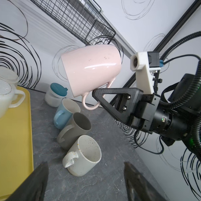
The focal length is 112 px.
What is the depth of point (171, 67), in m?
0.71
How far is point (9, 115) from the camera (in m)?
0.37
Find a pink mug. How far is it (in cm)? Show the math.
Location: (91, 69)
Opposite edges: (69, 84), (121, 67)
Apparent size = sqrt((121 - 69)**2 + (84 - 67)**2) = 55 px
Actual size ~ 10.0 cm
Distance from the camera = focal length * actual size / apparent size = 112 * 10.0 / 55 = 20.4 cm
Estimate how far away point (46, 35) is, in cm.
47.5
